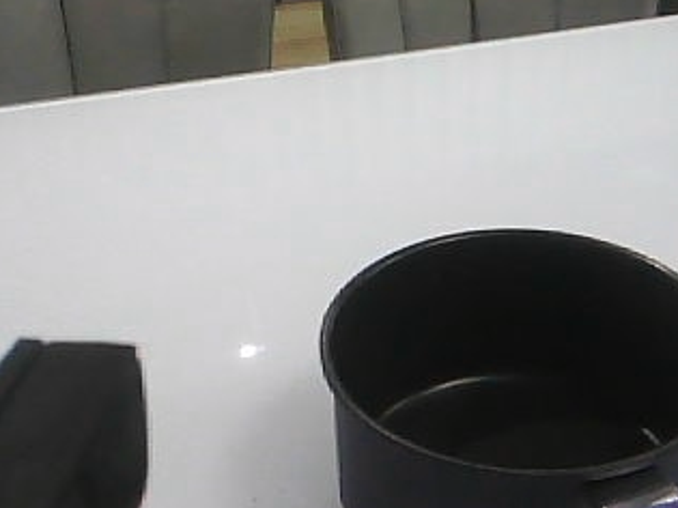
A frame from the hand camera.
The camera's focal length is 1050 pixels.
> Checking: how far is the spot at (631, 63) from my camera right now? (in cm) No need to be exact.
92 centimeters
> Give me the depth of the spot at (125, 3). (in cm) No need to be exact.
135 centimeters
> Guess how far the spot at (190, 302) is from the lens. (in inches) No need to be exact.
25 inches
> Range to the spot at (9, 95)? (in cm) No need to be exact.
135 centimeters
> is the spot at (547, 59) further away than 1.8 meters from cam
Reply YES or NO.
NO
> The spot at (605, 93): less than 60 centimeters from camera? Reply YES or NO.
NO
